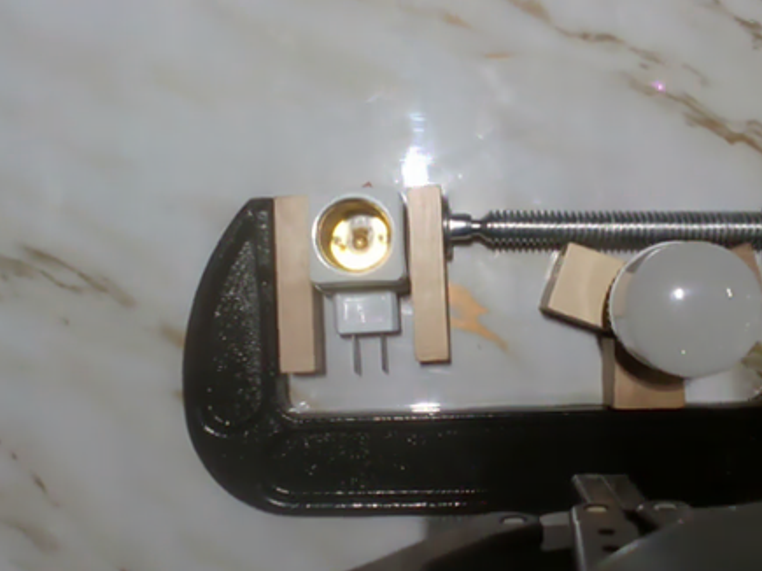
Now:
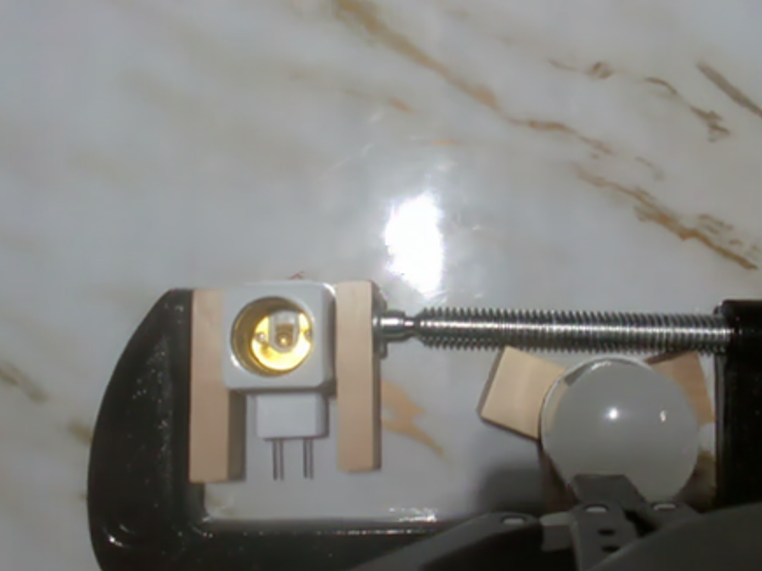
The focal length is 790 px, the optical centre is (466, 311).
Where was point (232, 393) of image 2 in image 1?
[314, 291]
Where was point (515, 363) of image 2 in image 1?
[578, 259]
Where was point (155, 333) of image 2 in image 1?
[240, 239]
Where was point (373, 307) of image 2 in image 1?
[443, 210]
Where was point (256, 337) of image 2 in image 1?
[334, 240]
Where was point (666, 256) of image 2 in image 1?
[714, 159]
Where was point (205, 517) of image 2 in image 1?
[292, 408]
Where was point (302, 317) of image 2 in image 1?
[376, 221]
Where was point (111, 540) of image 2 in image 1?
[207, 430]
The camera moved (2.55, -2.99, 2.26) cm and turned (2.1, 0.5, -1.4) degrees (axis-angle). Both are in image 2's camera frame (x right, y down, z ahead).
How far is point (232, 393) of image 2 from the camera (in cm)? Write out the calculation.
In image 1: (314, 291)
Lens distortion: small
Without the rotation = (314, 291) rotated by (-2.1, -0.5, 1.4) degrees = (307, 316)
Disparity in y = 316 - 393 = -77 px
Pixels from centre = 316 - 311 = 5 px
Depth = (focal length * move down - pixels from centre * move ahead) / disparity = (790 * (-2.99) - 5 * 2.26) / (-77) = (-2362.1 - 11.3) / (-77) = -2373.4 / (-77) = 30.8 cm
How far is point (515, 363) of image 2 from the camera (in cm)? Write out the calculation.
In image 1: (578, 259)
Lens distortion: small
Without the rotation = (578, 259) rotated by (-2.1, -0.5, 1.4) degrees = (572, 291)
Disparity in y = 291 - 363 = -72 px
Pixels from centre = 291 - 311 = -20 px
Depth = (focal length * move down - pixels from centre * move ahead) / disparity = (790 * (-2.99) - (-20) * 2.26) / (-72) = (-2362.1 - (-45.2)) / (-72) = -2316.9 / (-72) = 32.2 cm
